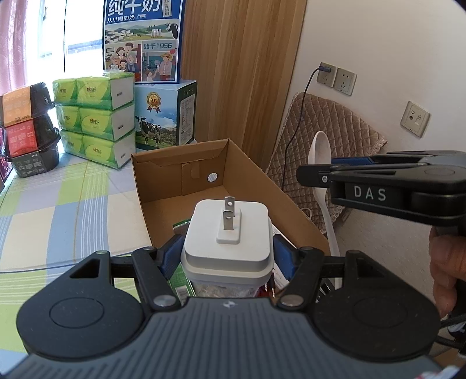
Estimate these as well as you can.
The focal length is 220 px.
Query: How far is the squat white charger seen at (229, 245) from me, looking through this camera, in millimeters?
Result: Maybe 129 mm.
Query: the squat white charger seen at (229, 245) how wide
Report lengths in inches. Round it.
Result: The squat white charger seen at (229, 245): about 2 in.
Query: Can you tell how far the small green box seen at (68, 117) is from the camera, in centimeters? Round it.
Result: 48 cm, roughly.
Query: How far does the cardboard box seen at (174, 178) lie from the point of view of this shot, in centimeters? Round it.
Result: About 46 cm.
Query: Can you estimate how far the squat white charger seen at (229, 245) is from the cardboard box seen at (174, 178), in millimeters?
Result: Around 353 mm, point to point.
